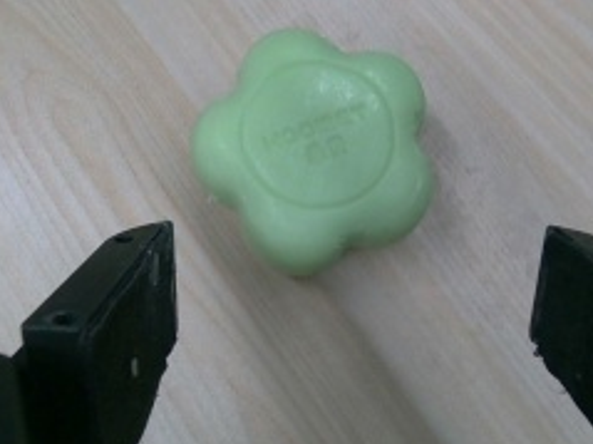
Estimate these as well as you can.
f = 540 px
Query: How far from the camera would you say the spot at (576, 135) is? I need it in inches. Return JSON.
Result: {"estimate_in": 6.8}
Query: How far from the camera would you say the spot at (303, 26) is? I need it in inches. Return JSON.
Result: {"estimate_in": 7.0}
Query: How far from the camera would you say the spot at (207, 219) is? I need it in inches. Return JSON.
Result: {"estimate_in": 6.6}
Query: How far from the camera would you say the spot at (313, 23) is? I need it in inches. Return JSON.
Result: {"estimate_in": 7.0}
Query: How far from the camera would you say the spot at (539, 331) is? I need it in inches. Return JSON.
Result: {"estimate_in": 3.8}
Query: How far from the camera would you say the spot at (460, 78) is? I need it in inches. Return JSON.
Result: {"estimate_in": 6.9}
